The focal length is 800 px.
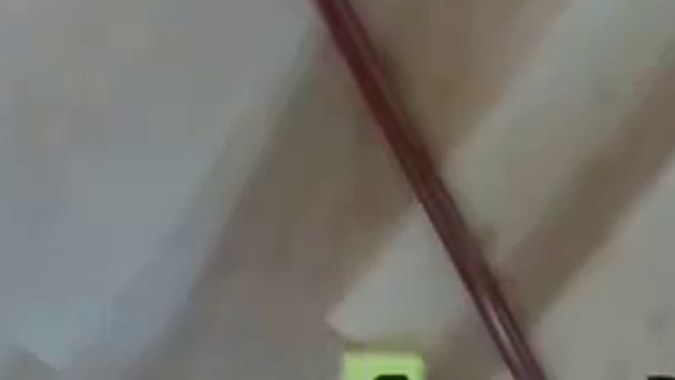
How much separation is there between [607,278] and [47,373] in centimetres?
14.0

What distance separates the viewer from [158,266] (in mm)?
198

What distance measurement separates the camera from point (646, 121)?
0.187 meters

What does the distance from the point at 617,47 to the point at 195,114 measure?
100mm

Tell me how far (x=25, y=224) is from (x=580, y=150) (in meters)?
0.132

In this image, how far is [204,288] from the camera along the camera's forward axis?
7.80 inches

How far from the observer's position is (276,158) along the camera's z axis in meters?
0.193

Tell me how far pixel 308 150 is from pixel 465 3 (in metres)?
0.050

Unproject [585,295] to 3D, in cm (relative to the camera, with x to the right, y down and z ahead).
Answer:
(6.3, 2.6, 19.3)

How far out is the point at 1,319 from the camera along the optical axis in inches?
7.95

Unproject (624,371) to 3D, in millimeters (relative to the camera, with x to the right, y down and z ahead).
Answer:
(74, 47, 195)

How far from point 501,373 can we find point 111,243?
0.100 m

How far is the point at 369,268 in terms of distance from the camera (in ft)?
0.641

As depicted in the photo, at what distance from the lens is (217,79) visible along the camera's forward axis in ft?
0.629

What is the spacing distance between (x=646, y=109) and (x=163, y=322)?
0.421 feet

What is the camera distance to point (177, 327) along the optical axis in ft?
0.655

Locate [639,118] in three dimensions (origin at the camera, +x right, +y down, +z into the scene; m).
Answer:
(0.073, -0.018, 0.187)

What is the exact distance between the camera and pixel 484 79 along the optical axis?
18.8 cm
